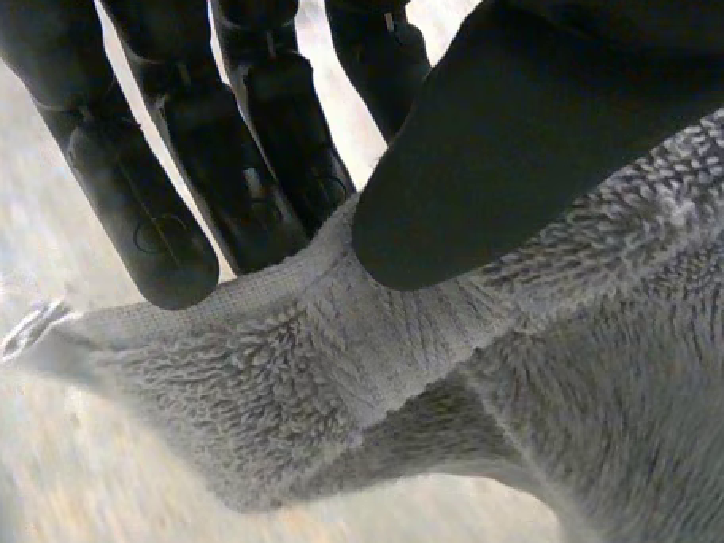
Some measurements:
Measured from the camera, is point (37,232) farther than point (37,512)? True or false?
true

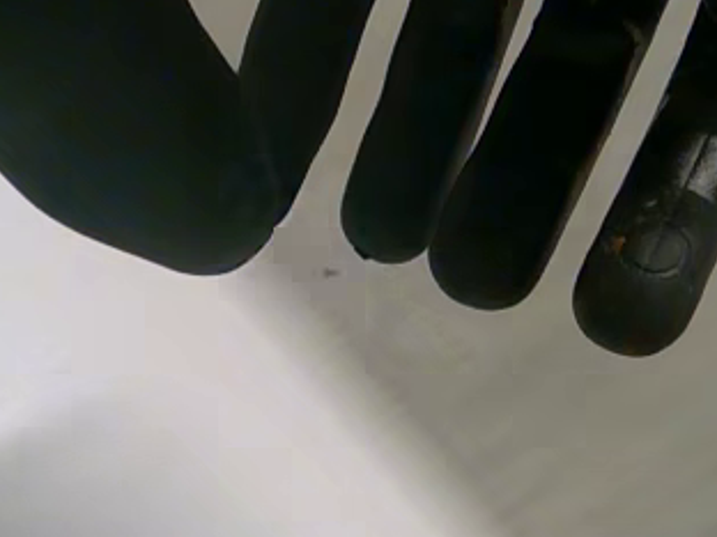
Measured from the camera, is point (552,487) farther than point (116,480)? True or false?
true

